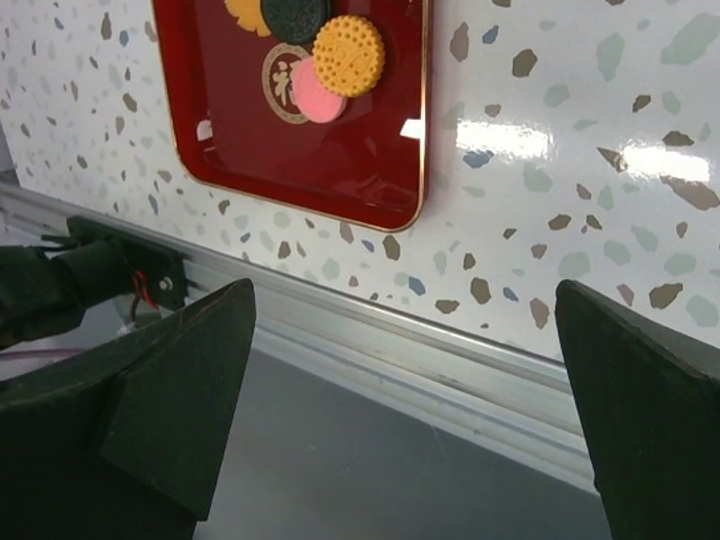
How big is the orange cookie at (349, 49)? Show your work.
Actual span ≈ 4.6 cm
Edge pixels: (349, 16), (349, 96)
Span in pixels = 96 - 16 = 80 px
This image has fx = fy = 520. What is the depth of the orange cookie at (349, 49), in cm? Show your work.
Distance from the camera = focal length · actual span / span in pixels = 520 · 4.6 / 80 = 29.9 cm
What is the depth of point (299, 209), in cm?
38.2
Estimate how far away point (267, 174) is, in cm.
41.3
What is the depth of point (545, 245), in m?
0.309
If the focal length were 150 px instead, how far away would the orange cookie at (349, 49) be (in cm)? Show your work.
Distance from the camera = focal length · actual span / span in pixels = 150 · 4.6 / 80 = 8.6 cm
